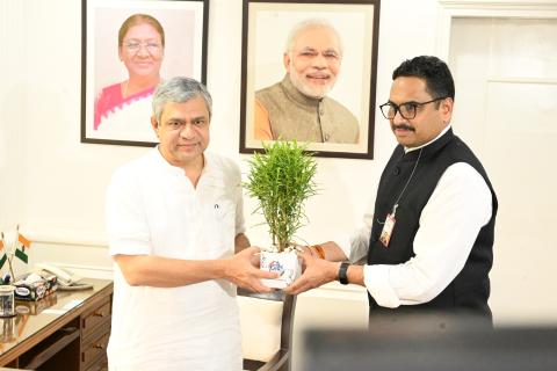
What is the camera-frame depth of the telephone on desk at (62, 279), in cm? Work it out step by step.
Edges: (35, 265), (85, 289)
Real span across the line of sight ≈ 26.4 cm
Apparent span = √((85 − 35)² + (289 − 265)²) = 55 px
Focal length ≈ 670 px
Depth = focal length × real span ÷ apparent span = 670 × 26.4 ÷ 55 = 321.6 cm
